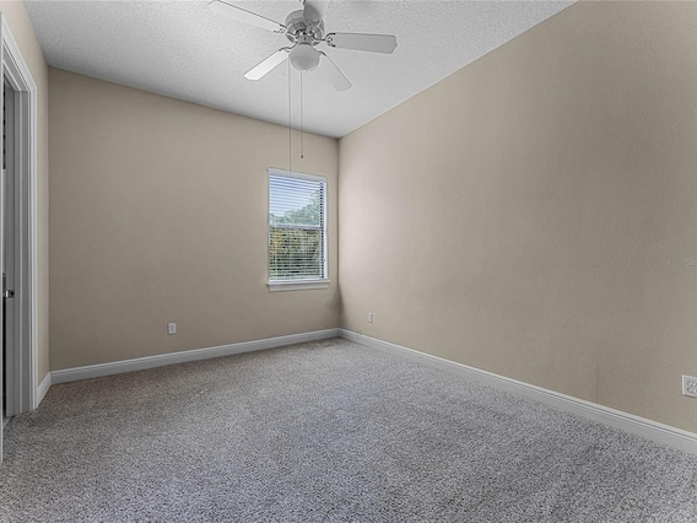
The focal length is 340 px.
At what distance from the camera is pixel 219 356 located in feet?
12.5

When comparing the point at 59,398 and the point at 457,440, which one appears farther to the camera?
the point at 59,398

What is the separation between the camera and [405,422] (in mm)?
2315

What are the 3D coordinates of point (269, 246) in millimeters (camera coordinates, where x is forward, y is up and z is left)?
(4297, 193, 1003)

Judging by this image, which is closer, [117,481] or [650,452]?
[117,481]

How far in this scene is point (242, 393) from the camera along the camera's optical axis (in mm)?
2791

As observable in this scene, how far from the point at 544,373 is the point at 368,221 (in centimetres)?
252

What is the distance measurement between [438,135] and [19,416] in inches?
161

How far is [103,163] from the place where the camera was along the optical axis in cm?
320

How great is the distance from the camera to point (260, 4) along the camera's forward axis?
2321 mm

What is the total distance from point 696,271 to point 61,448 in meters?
3.71

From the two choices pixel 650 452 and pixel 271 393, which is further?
pixel 271 393

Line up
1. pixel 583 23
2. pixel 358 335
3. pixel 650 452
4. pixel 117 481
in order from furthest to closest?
pixel 358 335 → pixel 583 23 → pixel 650 452 → pixel 117 481

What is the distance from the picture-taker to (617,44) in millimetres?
2253

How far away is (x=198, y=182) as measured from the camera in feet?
12.3

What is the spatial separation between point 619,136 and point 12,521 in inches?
146

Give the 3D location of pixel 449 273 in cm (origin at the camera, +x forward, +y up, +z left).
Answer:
(339, -11, -98)

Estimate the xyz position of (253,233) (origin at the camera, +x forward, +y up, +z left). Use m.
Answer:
(4.15, 0.34, 1.16)

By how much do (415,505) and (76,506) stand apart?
1484 mm

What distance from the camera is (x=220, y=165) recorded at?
3.89 metres

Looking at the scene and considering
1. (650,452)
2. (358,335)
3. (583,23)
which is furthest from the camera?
(358,335)

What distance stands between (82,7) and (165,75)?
2.78 feet

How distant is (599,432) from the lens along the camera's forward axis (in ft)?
7.21
